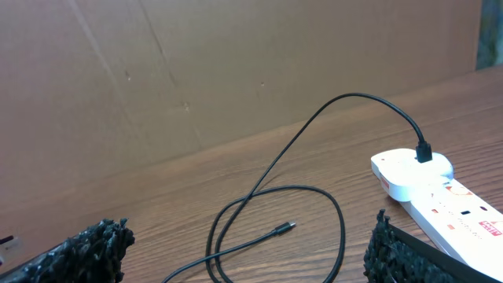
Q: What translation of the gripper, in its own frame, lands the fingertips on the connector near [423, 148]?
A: Right 189 millimeters, down 52 millimeters and forward 177 millimeters
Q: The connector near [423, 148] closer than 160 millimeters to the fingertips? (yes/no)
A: No
